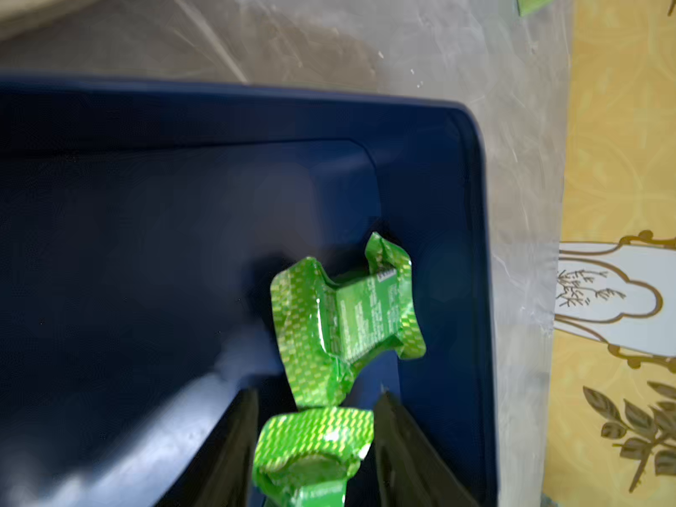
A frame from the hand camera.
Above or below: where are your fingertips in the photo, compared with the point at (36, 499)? above
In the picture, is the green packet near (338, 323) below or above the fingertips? above
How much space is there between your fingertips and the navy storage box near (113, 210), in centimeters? about 8.8 centimeters
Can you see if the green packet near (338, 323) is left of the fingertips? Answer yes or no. no
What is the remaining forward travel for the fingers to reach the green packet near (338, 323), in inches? about 1.2 inches
